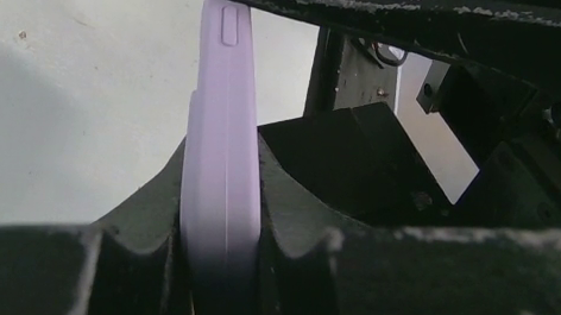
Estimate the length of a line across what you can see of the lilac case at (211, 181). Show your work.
Actual span ~ 1.4 cm
Edges: (182, 181), (258, 181)
Apparent span = 258 - 182 = 76 px
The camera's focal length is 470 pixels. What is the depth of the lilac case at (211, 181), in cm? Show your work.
Distance = focal length * actual span / apparent span = 470 * 1.4 / 76 = 8.7 cm
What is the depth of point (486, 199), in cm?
15.3
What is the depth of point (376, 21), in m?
0.108
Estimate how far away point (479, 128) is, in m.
0.168
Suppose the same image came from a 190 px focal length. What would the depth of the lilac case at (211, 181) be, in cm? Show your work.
Distance = focal length * actual span / apparent span = 190 * 1.4 / 76 = 3.5 cm
